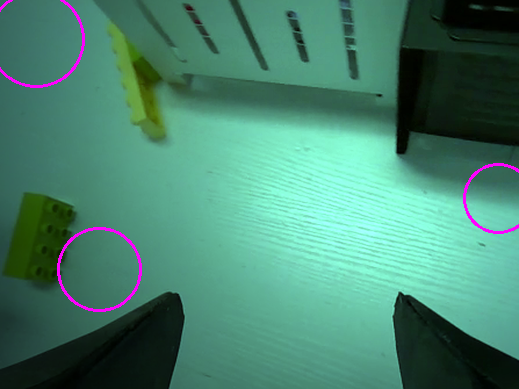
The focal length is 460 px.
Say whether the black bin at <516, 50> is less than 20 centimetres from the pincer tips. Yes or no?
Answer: yes
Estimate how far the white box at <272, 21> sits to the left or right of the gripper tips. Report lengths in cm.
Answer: 1.5 centimetres to the left, roughly.
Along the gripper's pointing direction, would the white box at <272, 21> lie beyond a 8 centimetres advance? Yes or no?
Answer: yes
